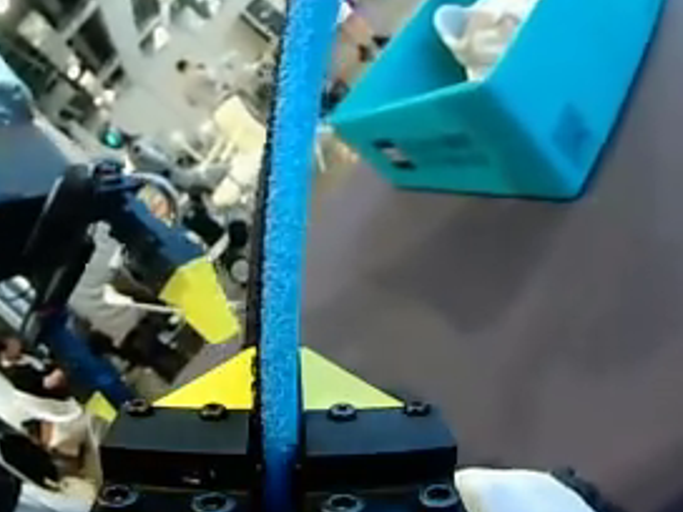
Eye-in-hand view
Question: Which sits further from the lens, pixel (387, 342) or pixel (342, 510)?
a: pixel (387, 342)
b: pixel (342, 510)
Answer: a

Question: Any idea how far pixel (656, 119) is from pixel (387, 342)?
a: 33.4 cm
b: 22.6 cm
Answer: a

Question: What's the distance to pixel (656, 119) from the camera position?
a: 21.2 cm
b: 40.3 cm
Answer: b

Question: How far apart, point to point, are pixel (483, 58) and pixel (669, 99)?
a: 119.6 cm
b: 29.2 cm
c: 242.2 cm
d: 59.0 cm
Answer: b

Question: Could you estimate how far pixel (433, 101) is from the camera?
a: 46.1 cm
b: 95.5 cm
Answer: a

